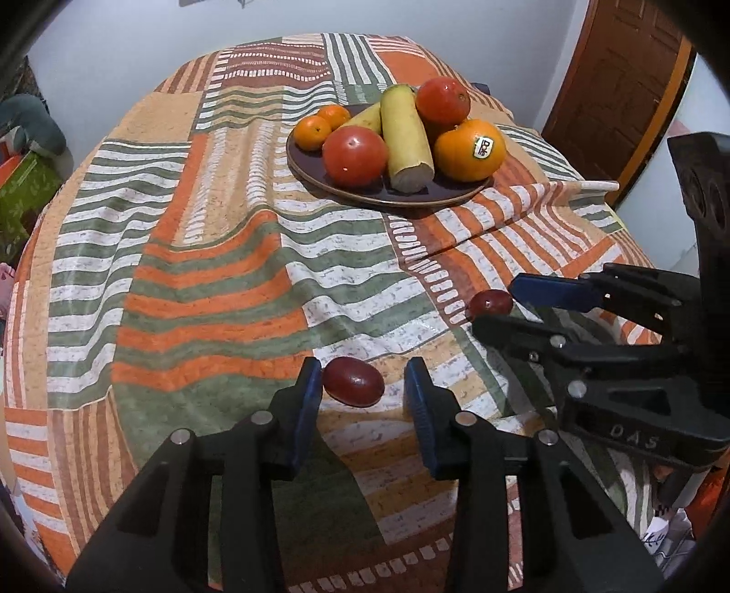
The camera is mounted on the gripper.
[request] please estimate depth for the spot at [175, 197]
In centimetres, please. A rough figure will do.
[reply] around 21 cm
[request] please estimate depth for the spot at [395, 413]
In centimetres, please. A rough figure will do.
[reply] around 11 cm
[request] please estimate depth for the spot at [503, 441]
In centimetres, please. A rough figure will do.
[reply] around 7 cm
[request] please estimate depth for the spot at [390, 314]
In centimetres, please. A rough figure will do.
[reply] around 14 cm
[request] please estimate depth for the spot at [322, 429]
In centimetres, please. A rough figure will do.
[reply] around 10 cm
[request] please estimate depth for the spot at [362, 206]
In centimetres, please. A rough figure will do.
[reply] around 19 cm
